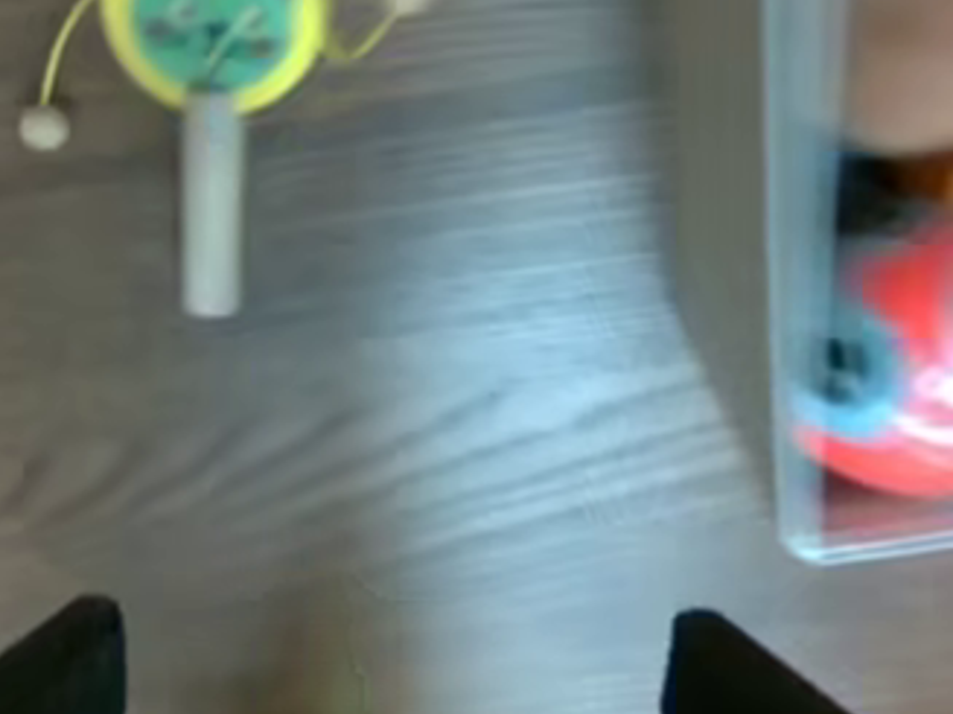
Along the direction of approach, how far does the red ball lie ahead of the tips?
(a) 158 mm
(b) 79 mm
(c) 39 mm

(b)

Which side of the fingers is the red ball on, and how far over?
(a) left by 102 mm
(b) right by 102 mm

(b)

